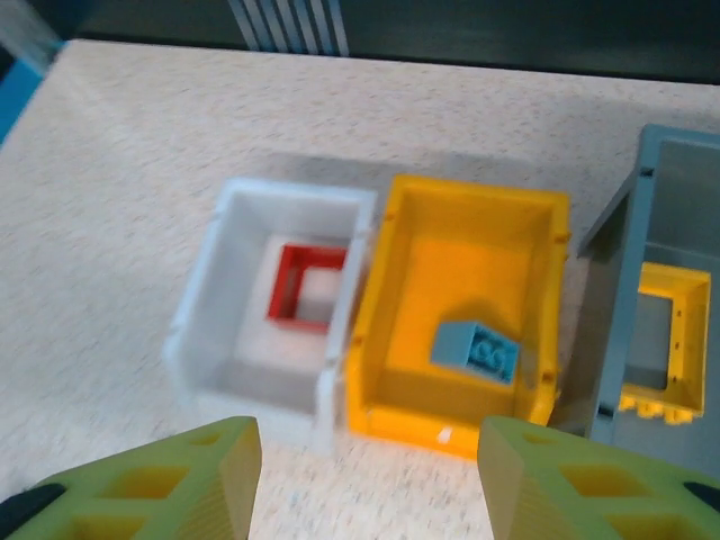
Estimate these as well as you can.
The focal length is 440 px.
How long is a straight line from the fingertips to the yellow bin seen at (466, 252)? No need to be exact. -> 29 centimeters.
Does the white bin seen at (233, 362) appear on the left or right relative to the tool tip? -> Left.
From this vantage point, how far off is the white bin seen at (233, 362)? No need to be exact. -> 36 centimeters.
